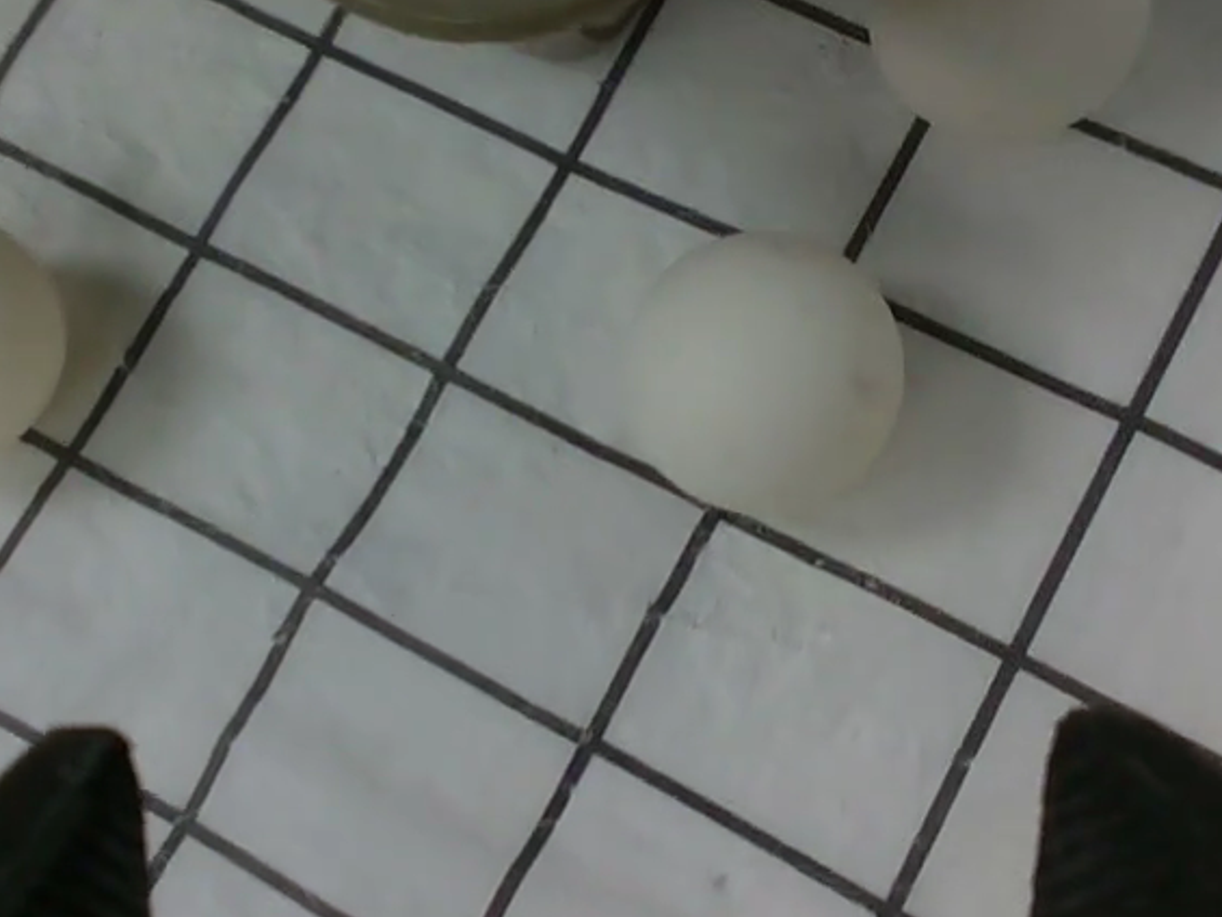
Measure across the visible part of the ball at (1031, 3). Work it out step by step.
Real span ≈ 4.0 cm
Edge pixels: (872, 3), (1149, 3)
Span in the image = 1149 − 872 = 277 px
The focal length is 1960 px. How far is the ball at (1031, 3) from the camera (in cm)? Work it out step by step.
Distance from the camera = focal length × real span / span in the image = 1960 × 4.0 / 277 = 28.3 cm
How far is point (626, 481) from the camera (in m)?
0.30
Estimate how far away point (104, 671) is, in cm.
29.9
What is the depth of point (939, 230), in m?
0.30
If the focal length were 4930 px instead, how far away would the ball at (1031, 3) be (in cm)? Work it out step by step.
Distance from the camera = focal length × real span / span in the image = 4930 × 4.0 / 277 = 71.2 cm
